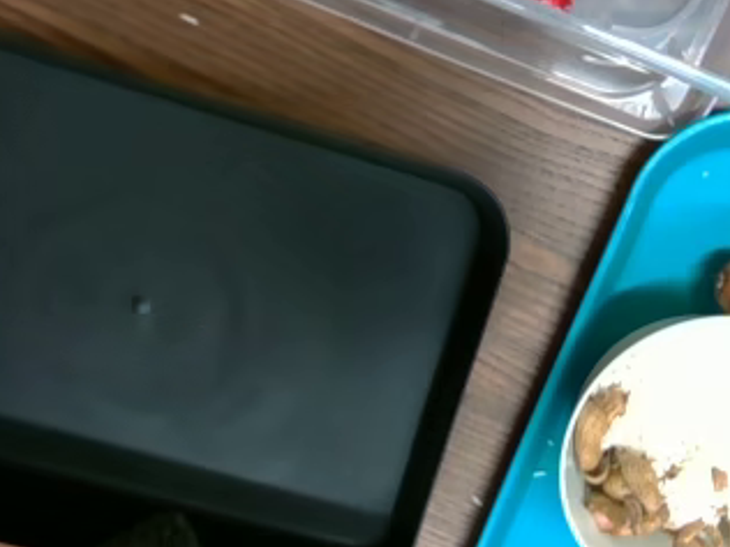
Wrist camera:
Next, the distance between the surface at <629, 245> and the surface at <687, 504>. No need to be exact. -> 11 centimeters
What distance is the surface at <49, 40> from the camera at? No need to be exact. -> 31 centimeters
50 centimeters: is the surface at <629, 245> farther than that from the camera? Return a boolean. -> false
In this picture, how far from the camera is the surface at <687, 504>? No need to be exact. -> 29 centimeters
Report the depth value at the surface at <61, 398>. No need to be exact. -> 34 centimeters
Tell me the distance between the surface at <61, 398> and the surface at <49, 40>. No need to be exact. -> 14 centimeters
